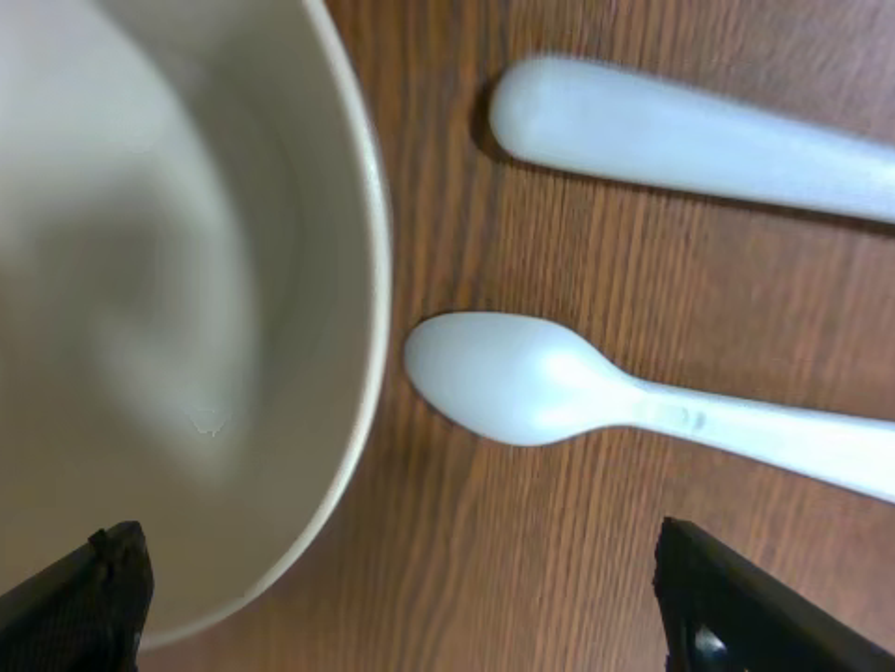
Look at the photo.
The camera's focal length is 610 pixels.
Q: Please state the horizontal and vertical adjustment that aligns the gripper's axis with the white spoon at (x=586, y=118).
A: 4.2cm to the right, then 5.9cm up
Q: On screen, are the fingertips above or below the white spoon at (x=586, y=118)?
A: below
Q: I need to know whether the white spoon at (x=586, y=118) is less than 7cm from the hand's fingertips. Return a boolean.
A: false
